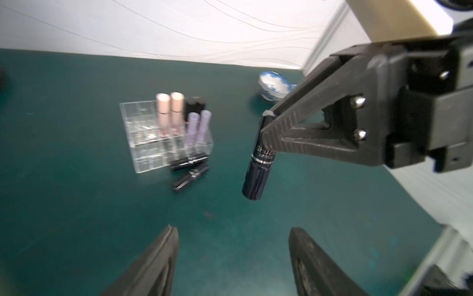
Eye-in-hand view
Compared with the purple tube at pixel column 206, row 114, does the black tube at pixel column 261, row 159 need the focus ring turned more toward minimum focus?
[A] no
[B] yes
B
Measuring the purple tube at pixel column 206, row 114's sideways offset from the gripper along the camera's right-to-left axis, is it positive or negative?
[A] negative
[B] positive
B
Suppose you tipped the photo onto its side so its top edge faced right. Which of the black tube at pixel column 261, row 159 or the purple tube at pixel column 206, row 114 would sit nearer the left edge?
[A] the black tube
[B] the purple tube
A
